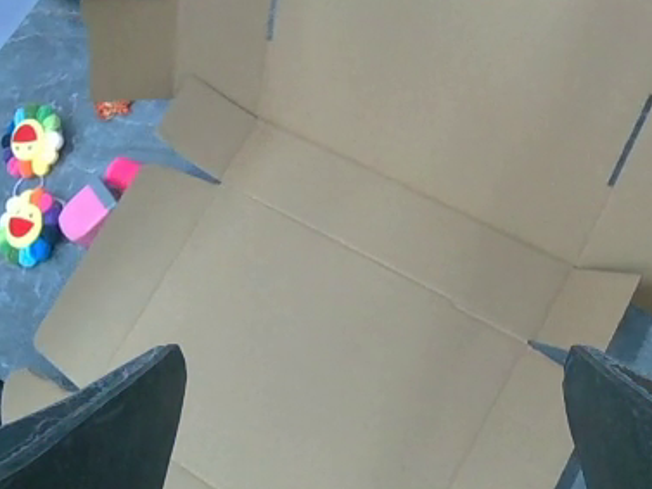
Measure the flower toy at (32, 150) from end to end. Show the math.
True size: about 6.8 cm
Endpoints: (32, 106), (32, 177)
Size in pixels = 177 - 106 = 71 px
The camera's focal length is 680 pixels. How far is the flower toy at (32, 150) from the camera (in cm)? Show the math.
Distance from the camera = focal length * true size / size in pixels = 680 * 6.8 / 71 = 65.1 cm
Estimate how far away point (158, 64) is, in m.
0.483
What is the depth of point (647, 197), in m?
0.395
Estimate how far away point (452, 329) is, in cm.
45.0
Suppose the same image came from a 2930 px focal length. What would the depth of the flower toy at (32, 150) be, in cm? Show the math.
Distance from the camera = focal length * true size / size in pixels = 2930 * 6.8 / 71 = 280.6 cm
